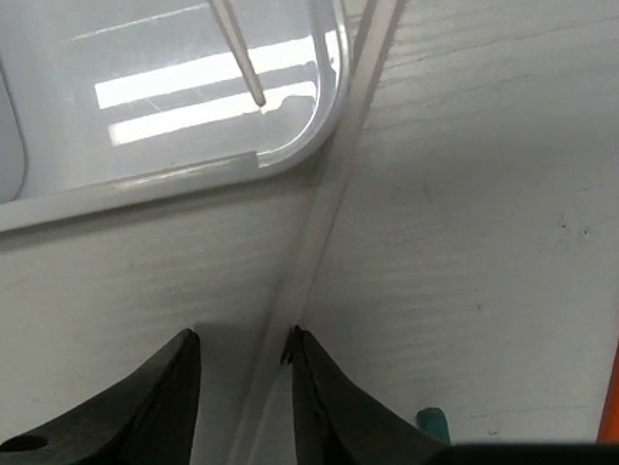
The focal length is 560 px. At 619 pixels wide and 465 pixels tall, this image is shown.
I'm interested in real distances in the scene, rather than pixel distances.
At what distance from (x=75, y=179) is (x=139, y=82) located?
0.029m

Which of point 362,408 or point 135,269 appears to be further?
point 135,269

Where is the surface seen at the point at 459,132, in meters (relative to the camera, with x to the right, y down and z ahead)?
(0.036, -0.024, 0.141)

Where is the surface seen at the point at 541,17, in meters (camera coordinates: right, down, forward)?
(0.053, -0.049, 0.137)

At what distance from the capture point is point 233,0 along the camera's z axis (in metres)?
0.133

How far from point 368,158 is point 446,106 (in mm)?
22

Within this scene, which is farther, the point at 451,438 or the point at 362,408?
the point at 451,438

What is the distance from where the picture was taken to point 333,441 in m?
0.076

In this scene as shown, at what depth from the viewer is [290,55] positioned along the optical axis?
0.442 ft

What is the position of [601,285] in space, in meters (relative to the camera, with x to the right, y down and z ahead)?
(0.074, 0.014, 0.147)

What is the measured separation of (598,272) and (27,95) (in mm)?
149

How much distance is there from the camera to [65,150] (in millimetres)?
137

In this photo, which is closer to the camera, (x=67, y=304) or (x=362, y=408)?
(x=362, y=408)

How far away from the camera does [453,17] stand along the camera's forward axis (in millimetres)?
137

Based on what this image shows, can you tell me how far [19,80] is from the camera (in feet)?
0.438

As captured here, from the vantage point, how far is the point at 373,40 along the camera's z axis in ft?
0.450

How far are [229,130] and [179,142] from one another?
1.3cm

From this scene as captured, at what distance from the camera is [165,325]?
14.6 centimetres

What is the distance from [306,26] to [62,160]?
68mm

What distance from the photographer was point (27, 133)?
0.136 meters

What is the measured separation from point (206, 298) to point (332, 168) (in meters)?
0.047
